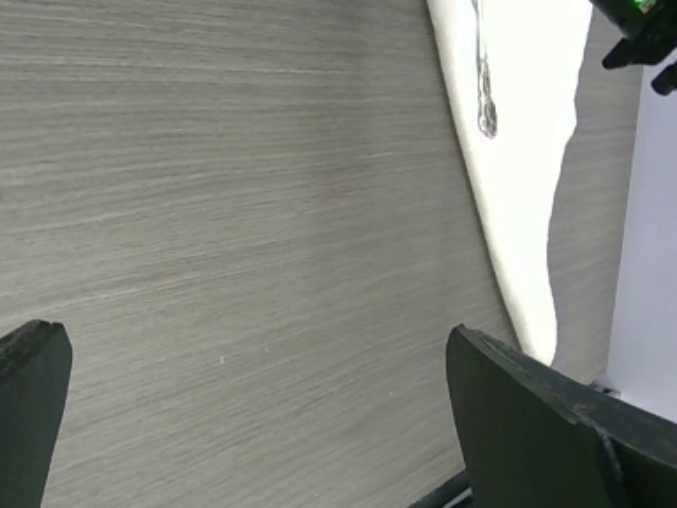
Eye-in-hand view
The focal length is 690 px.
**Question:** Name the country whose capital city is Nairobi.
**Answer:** Nairobi is the capital city of Kenya.

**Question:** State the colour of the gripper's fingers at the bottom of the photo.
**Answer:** The gripper's fingers are dark grey, close to black.

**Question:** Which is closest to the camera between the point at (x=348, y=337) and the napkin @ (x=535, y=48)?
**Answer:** point at (x=348, y=337)

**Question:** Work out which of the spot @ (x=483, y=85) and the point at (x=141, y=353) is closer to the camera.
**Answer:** point at (x=141, y=353)

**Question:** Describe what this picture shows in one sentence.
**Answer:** A gripper's two dark fingers are seen above a grey wood-grain surface, with a folded white cloth and a shiny silver utensil lying on it towards the upper right.

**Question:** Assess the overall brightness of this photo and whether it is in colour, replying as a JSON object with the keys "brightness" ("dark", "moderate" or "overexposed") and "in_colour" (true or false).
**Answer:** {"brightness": "moderate", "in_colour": true}

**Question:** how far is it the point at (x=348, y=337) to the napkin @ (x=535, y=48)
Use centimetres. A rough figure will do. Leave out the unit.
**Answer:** 31

